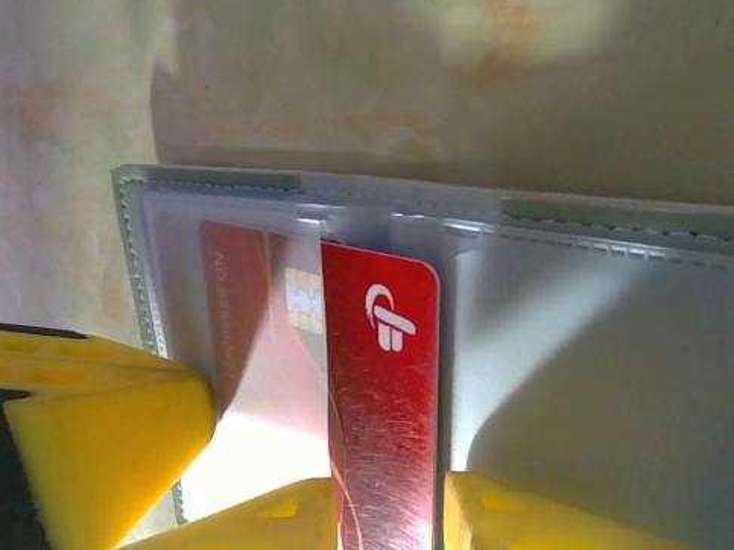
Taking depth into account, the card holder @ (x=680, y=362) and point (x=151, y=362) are 10.4 centimeters apart.
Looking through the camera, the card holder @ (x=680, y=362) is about 7.2 centimeters away.
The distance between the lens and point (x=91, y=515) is 10.3 centimeters.
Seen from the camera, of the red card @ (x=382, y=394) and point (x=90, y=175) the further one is point (x=90, y=175).
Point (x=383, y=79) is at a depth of 9.3 centimeters.
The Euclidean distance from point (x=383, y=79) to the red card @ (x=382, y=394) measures 5.1 centimeters.
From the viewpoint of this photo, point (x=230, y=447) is 13.5 centimeters away.
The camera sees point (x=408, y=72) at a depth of 8.9 centimeters.
